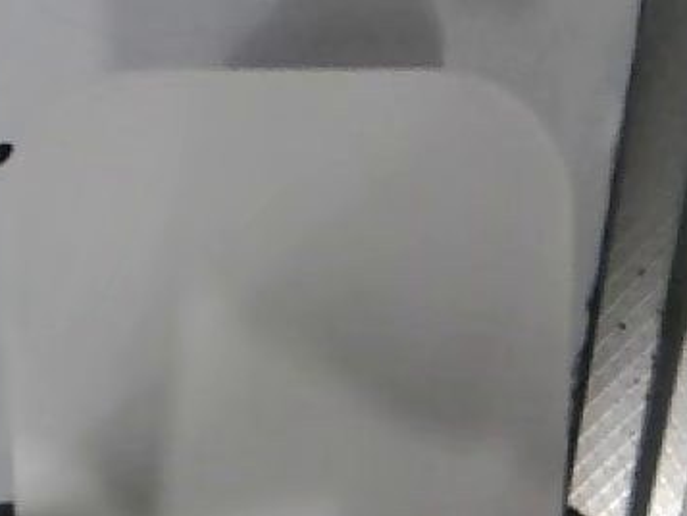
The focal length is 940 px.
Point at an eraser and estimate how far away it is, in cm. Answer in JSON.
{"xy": [287, 322], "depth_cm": 9.9}
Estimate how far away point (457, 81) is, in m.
0.094
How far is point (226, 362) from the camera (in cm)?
10.0
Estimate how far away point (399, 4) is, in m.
0.128
